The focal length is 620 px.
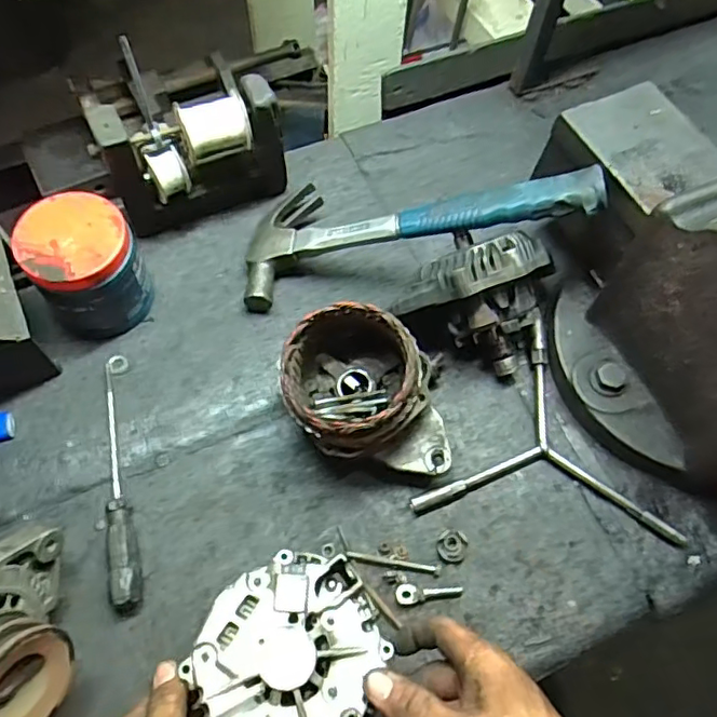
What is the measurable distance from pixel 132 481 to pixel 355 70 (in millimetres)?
633

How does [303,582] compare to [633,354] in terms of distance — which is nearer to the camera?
[303,582]

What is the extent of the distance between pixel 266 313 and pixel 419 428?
0.653 feet

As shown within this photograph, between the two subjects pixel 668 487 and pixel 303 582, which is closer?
pixel 303 582

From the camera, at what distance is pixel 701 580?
1.704 feet

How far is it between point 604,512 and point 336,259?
0.355 meters

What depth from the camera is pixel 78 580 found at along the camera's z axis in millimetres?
512

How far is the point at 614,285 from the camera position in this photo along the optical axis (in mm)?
546

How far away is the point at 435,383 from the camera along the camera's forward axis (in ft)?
1.954

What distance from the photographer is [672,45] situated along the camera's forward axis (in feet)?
2.910

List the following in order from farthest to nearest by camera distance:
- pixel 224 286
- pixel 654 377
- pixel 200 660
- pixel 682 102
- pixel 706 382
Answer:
1. pixel 682 102
2. pixel 224 286
3. pixel 654 377
4. pixel 706 382
5. pixel 200 660

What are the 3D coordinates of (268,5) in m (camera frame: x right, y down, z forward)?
(-0.154, -0.602, 1.062)

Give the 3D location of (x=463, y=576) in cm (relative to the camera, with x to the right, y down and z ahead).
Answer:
(8.8, 18.1, 51.8)

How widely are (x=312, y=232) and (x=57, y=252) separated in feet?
0.747

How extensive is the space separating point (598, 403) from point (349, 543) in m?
0.251

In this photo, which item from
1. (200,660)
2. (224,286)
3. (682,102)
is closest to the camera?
(200,660)

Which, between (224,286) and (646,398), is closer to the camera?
(646,398)

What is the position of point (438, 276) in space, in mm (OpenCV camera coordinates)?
(69, -70, 537)

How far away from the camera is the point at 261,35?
109.0 centimetres

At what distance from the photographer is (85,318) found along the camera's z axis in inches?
22.26

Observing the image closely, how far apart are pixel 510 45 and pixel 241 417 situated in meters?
0.559

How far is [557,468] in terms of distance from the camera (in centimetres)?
55.7

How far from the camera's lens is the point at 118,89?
2.980 ft
